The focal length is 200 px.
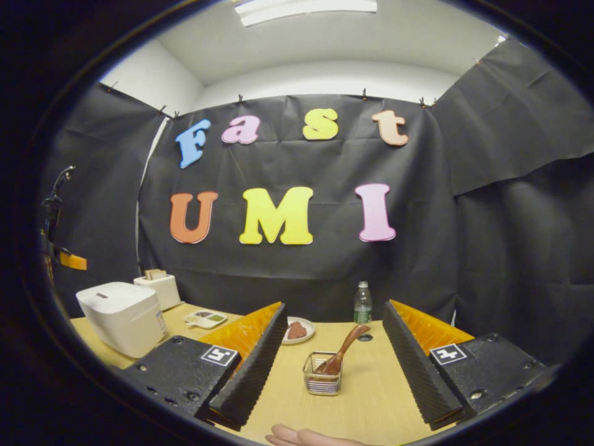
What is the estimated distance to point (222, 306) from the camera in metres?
0.903

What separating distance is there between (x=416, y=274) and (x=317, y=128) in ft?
3.349

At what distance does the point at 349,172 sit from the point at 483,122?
30.07 inches

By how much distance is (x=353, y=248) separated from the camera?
0.851 meters

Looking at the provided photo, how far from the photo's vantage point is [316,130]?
3.296ft

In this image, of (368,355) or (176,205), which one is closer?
(368,355)

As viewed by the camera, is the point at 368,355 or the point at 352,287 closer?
the point at 368,355

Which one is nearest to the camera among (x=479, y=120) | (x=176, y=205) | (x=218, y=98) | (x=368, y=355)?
(x=368, y=355)

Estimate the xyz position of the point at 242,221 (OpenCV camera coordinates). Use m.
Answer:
(-0.275, -0.009, 0.973)

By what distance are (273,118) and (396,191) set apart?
87.4cm

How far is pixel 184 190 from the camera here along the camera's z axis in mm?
980

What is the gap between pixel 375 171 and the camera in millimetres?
903

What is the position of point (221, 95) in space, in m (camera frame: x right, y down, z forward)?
(-0.944, -1.591, 1.657)

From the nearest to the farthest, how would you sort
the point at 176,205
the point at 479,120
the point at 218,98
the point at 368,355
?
the point at 368,355
the point at 479,120
the point at 176,205
the point at 218,98

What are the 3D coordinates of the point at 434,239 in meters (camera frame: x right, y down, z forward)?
(0.643, 0.088, 0.770)

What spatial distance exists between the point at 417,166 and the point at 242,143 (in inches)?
38.61

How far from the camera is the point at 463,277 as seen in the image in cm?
64.9

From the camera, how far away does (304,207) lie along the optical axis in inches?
37.00

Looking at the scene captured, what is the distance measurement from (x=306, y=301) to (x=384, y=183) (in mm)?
747

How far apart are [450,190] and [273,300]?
109.4 cm

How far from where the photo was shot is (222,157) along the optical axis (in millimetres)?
1022

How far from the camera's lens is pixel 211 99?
166.5cm

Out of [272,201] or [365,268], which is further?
[272,201]
